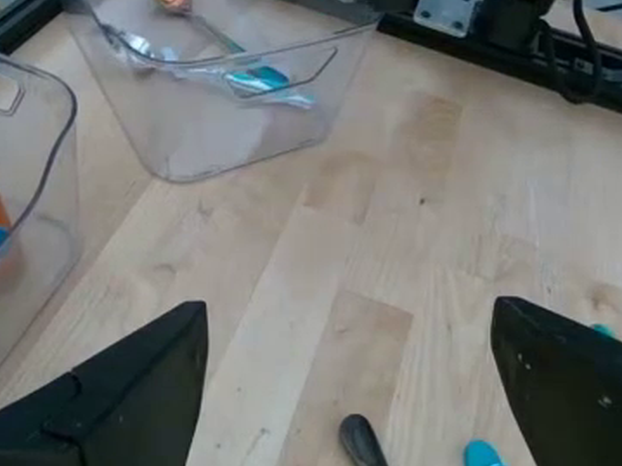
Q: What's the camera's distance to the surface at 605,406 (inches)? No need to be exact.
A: 3 inches
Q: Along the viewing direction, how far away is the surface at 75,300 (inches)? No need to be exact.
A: 12 inches
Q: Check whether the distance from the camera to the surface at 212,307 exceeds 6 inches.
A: Yes
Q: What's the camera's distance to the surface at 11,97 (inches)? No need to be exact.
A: 15 inches
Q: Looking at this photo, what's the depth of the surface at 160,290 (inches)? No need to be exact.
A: 13 inches
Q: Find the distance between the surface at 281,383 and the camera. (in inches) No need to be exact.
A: 12 inches
